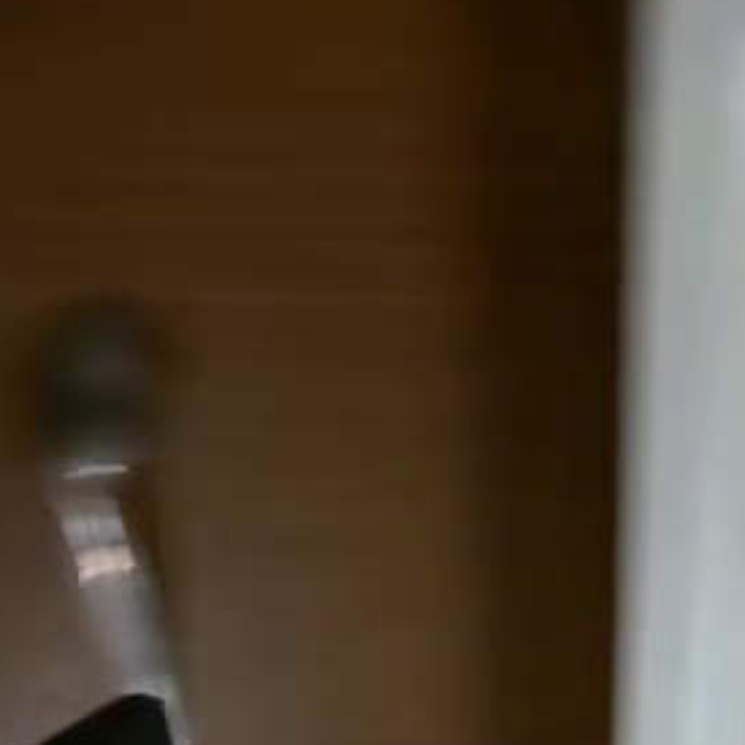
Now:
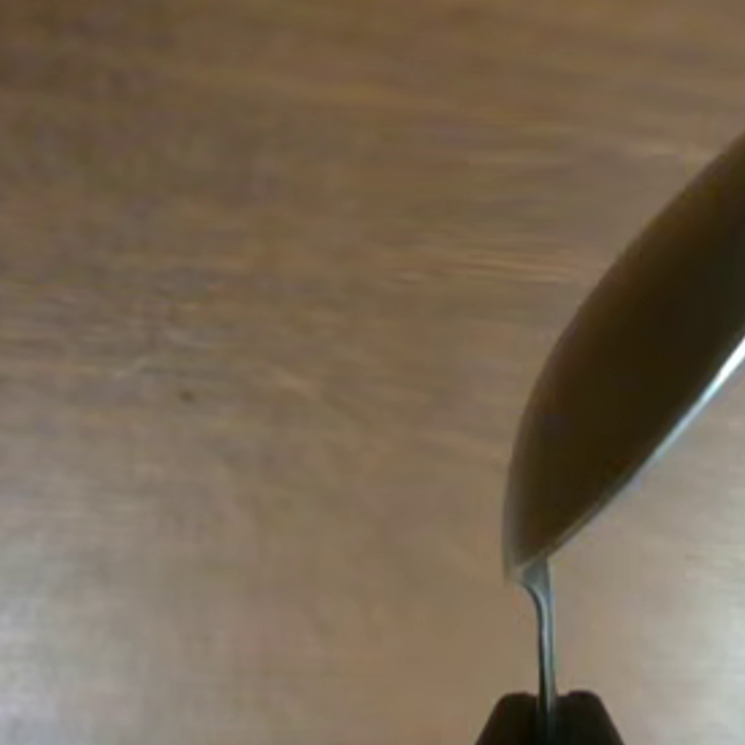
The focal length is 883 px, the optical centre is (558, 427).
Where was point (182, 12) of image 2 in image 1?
out of view
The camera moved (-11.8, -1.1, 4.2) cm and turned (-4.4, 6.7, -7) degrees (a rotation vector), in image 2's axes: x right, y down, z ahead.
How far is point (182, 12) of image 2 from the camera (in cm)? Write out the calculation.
In image 1: out of view, so can't triangulate
Depth ≈ 13.9 cm
